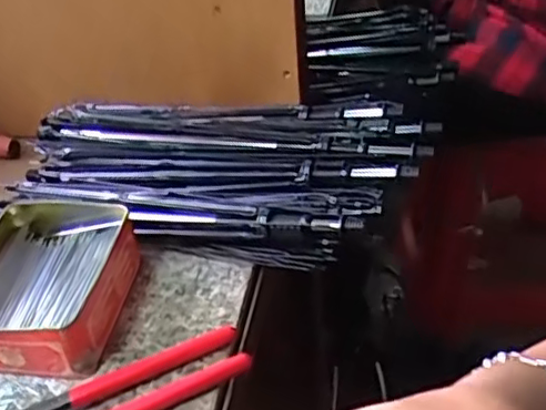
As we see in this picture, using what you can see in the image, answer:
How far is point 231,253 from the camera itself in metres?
0.498

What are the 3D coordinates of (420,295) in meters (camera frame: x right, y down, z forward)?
(0.347, 0.213, 1.628)

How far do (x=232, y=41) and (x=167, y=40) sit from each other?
0.068 metres

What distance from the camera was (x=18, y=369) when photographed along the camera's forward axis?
428mm

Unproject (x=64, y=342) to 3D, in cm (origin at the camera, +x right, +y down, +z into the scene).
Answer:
(-12.4, 8.2, 40.7)

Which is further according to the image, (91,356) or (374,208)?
(374,208)

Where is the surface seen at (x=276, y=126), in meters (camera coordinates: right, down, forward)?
(0.003, -0.064, 0.552)

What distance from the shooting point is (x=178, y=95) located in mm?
693

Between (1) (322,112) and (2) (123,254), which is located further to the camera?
(1) (322,112)

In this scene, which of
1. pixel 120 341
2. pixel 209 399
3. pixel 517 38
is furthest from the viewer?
pixel 517 38

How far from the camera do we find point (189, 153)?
0.542 metres

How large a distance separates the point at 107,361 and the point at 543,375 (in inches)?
11.04

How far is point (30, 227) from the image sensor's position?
51.0 cm

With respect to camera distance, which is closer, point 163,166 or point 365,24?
point 163,166

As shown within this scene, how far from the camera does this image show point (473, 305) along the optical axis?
165.5 cm

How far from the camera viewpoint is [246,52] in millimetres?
624

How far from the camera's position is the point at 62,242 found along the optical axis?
1.663 feet

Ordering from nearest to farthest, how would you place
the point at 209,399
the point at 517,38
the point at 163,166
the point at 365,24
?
1. the point at 209,399
2. the point at 163,166
3. the point at 365,24
4. the point at 517,38

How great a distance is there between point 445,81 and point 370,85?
6.9cm

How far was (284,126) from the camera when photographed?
1.811ft

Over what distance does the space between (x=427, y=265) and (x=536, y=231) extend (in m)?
0.253

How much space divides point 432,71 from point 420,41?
0.118ft

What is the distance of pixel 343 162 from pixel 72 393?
9.57 inches
